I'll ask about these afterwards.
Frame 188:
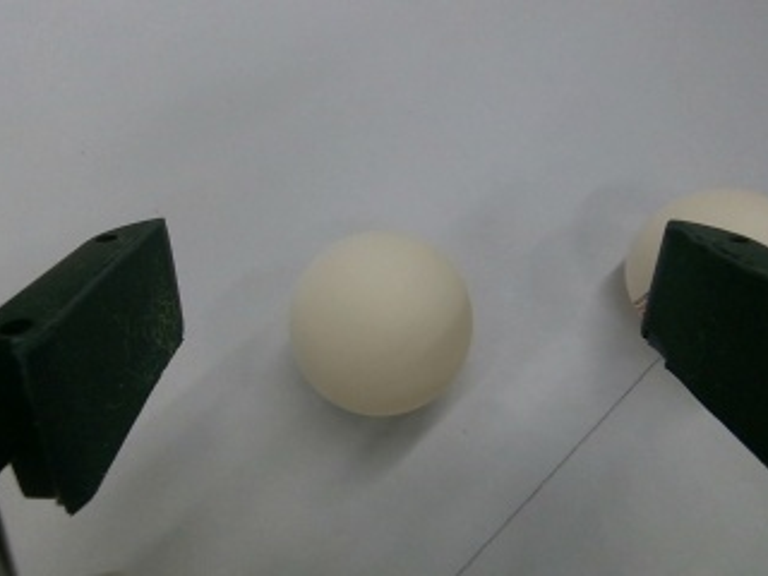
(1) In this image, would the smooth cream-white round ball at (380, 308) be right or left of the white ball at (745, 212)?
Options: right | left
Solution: left
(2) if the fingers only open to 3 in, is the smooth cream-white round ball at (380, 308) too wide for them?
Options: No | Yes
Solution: No
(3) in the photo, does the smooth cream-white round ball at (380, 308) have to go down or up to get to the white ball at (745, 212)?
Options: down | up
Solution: up
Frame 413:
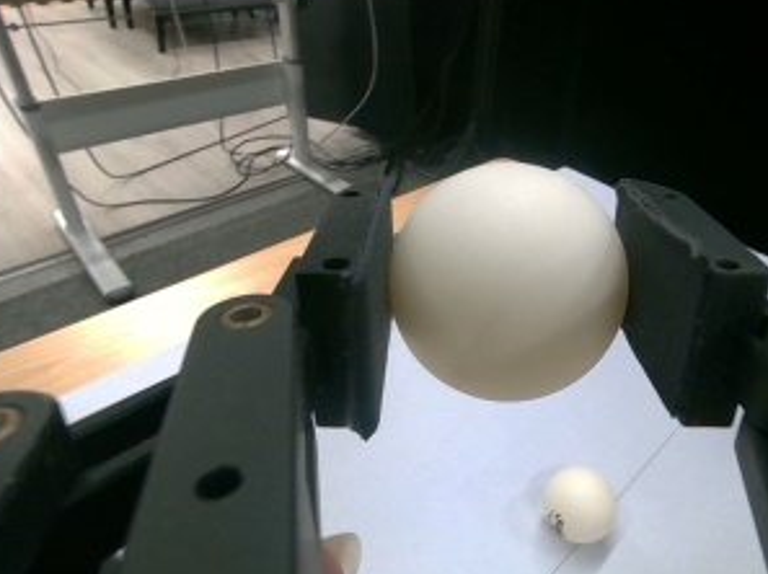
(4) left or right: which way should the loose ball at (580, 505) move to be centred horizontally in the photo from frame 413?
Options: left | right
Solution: left
